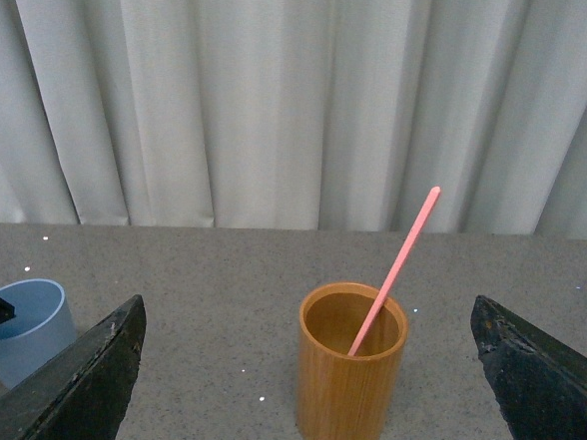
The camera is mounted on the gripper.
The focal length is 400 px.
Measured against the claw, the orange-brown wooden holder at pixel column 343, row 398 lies right.
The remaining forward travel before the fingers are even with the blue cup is 15.0 centimeters.
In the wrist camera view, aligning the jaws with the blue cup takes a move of 21.4 centimeters to the left and 18.6 centimeters down.
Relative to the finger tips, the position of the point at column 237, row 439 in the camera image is lower.
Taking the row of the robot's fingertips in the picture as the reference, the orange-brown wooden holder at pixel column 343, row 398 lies below it.
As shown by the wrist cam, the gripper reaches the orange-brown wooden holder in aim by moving down.
